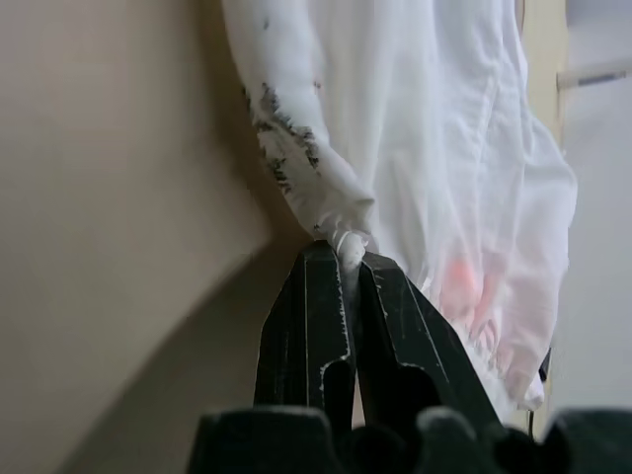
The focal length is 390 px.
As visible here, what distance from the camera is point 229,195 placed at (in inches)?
3.46

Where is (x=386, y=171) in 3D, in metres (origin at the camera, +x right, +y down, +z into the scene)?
(0.021, -0.018, 0.107)

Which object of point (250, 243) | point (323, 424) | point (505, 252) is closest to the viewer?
point (323, 424)

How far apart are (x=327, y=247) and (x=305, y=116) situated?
0.027 meters

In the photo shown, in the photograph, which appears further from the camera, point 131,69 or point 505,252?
point 505,252

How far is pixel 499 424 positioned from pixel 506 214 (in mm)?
157

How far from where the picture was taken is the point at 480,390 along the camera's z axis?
6.1 centimetres

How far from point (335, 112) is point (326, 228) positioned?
2.8 centimetres

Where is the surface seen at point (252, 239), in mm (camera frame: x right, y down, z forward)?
(-14, 1, 94)

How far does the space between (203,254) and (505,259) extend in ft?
0.530

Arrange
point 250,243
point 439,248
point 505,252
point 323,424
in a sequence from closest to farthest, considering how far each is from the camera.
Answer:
point 323,424
point 250,243
point 439,248
point 505,252

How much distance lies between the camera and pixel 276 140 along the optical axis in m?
0.078

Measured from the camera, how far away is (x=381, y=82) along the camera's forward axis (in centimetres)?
10.1

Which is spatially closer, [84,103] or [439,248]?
[84,103]

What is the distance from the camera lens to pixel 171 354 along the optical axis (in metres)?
0.075

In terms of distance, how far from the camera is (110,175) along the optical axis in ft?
0.218

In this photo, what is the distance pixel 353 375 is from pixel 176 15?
0.243 feet

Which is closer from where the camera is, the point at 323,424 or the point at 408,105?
the point at 323,424

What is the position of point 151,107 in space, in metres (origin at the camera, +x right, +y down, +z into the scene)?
(-0.029, -0.024, 0.071)

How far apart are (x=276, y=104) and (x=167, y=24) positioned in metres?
0.025

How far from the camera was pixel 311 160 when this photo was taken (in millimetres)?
79

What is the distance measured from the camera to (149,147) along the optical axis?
0.071 metres

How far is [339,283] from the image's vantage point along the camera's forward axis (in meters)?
0.072
